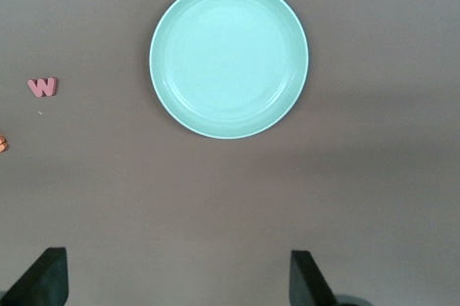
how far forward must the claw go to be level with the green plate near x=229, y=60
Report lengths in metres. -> approximately 0.342 metres
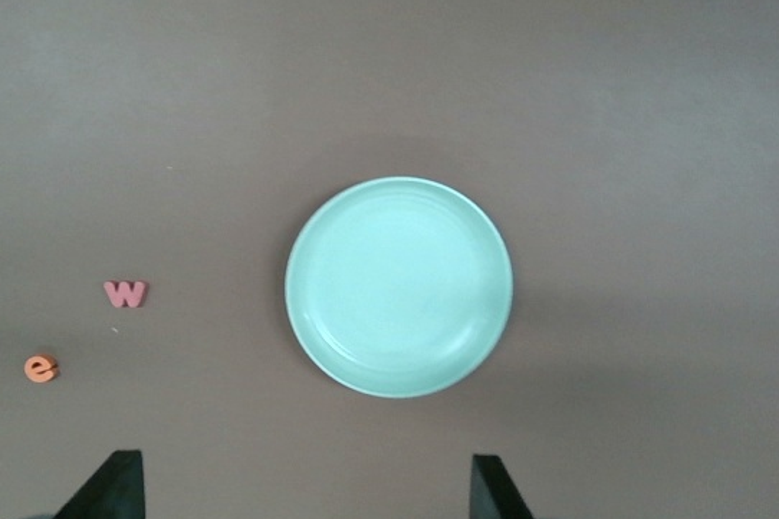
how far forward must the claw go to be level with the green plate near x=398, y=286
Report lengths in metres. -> approximately 0.347 metres
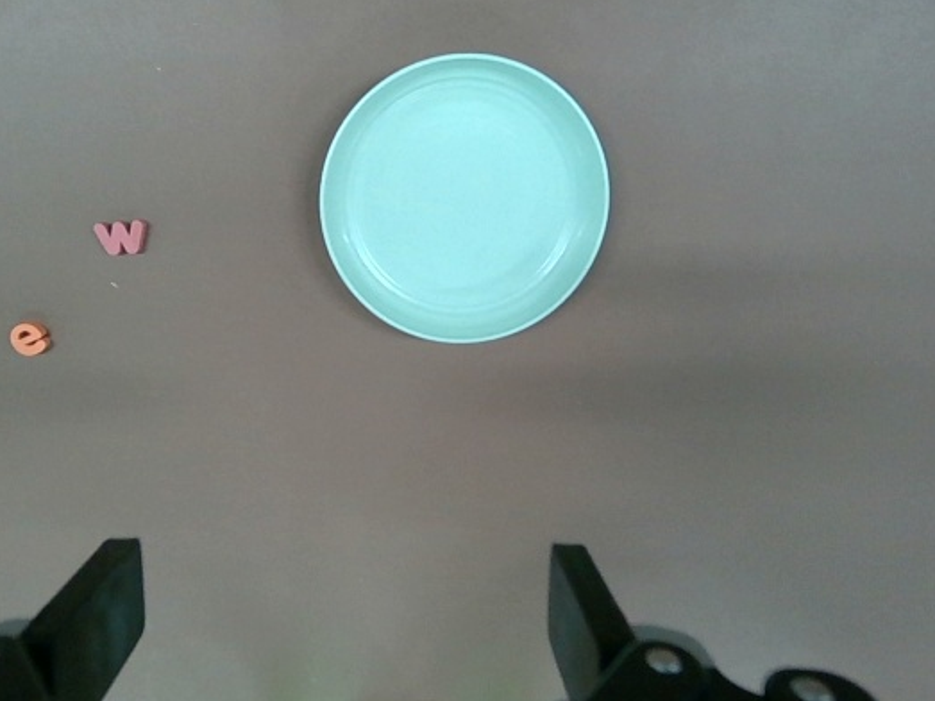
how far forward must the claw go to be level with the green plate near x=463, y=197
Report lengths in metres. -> approximately 0.342 metres
